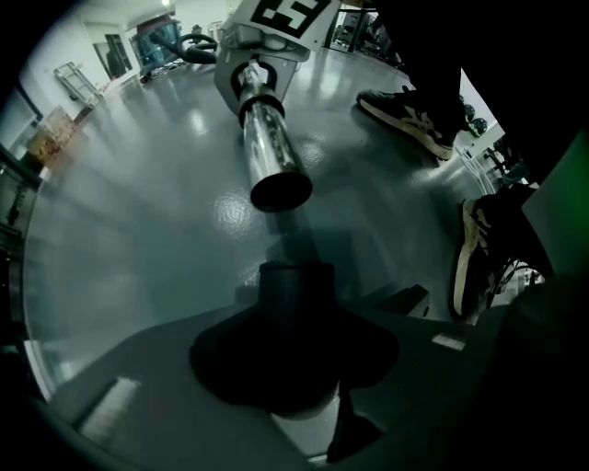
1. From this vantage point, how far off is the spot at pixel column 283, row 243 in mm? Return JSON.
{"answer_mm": 144}
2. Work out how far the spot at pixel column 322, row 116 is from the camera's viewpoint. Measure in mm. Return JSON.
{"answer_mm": 230}
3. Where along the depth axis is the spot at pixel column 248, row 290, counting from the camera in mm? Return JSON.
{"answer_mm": 124}
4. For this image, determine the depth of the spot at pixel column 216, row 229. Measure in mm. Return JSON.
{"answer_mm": 138}
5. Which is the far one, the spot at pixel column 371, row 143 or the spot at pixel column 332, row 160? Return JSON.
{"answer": "spot at pixel column 371, row 143"}
